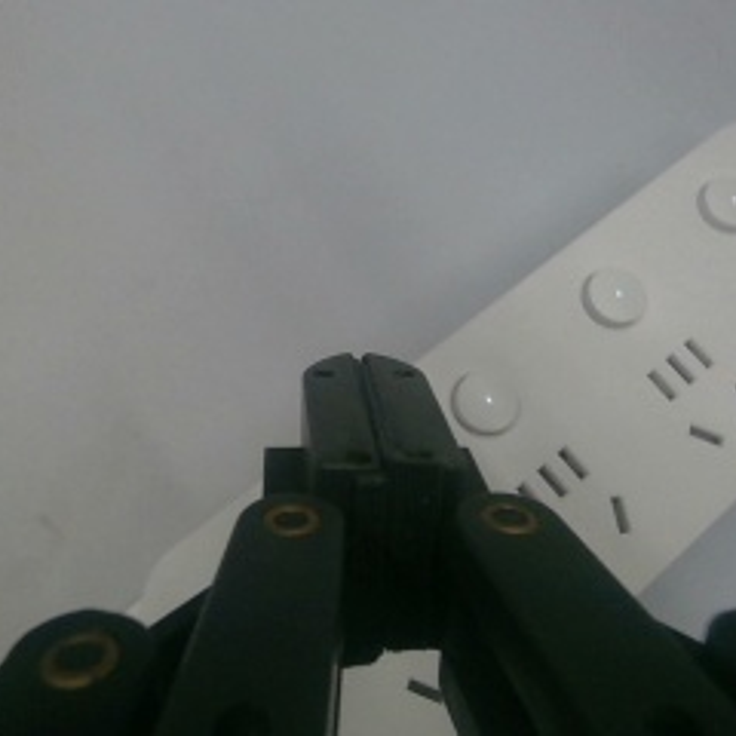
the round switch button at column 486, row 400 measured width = 0.015 metres
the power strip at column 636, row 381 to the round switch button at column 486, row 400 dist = 0.036 metres
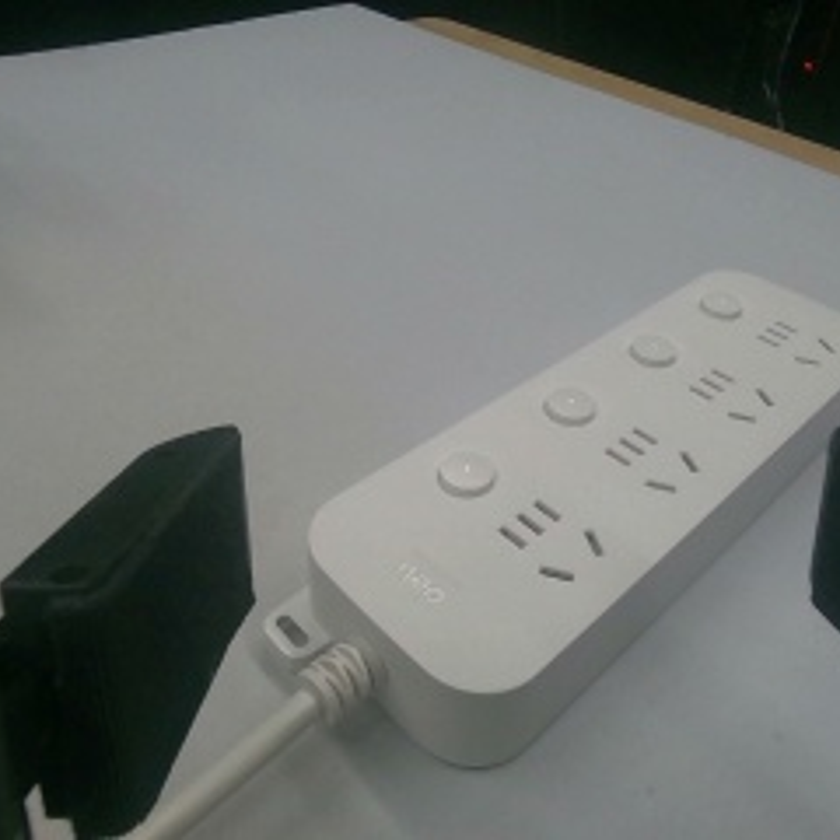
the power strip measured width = 0.071 metres
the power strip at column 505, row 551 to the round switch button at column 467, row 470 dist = 0.026 metres
